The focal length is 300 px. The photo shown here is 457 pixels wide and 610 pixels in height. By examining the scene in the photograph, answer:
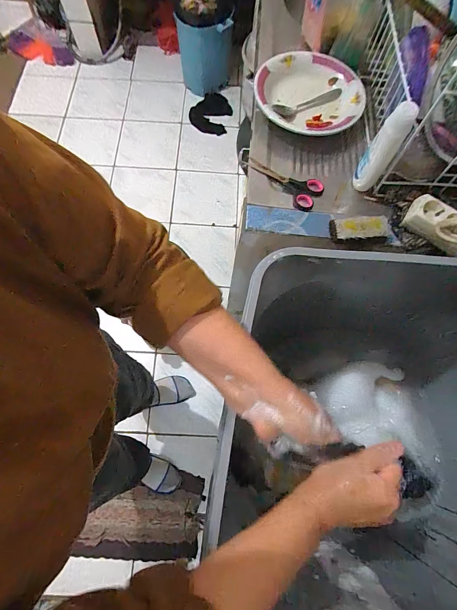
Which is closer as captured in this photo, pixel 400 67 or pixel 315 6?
pixel 400 67

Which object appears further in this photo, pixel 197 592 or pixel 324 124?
pixel 324 124

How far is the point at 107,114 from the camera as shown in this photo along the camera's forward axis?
1818mm

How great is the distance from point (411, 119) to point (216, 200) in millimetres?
1130

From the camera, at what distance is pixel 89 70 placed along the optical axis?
1.81 metres

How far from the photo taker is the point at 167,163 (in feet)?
5.57

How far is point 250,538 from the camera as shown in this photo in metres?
0.25

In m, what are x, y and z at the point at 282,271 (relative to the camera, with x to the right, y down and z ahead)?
(0.074, -0.044, 0.417)

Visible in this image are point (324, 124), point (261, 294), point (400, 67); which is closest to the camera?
point (261, 294)

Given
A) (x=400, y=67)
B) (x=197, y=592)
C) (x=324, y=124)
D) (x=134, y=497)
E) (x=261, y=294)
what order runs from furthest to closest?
1. (x=134, y=497)
2. (x=324, y=124)
3. (x=400, y=67)
4. (x=261, y=294)
5. (x=197, y=592)

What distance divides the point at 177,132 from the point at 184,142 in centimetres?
5.6

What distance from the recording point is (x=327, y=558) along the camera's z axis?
0.41 metres

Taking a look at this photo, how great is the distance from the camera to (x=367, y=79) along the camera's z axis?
0.65 metres

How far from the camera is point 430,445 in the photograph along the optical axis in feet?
1.89

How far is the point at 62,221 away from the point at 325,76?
0.66m

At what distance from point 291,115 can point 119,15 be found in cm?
194.1

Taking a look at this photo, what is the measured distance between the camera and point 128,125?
167.3 cm

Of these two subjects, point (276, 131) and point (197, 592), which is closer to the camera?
point (197, 592)

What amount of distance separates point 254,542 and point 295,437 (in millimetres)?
94

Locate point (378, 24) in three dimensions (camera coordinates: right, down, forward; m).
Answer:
(0.269, -0.495, 0.571)

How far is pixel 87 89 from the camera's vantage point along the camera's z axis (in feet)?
5.95

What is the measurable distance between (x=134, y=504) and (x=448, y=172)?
1.25 m

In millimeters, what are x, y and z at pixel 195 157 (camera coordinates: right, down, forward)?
(-174, -778, 1659)
